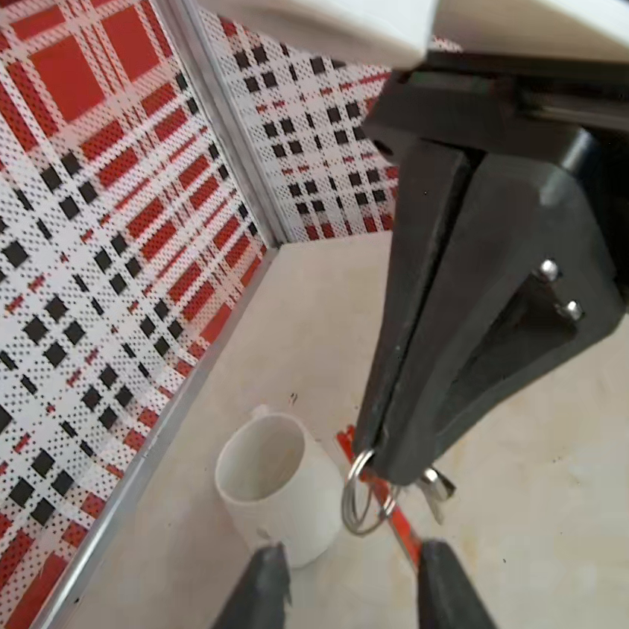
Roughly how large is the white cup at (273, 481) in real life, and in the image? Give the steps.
Physical span ~ 11.5 cm
Opposite edges: (235, 431), (324, 549)
Apparent span = sqrt((324 - 235)**2 + (549 - 431)**2) = 148 px
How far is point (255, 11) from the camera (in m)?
0.073
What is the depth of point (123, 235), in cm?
62.2
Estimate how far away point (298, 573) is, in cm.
41.3
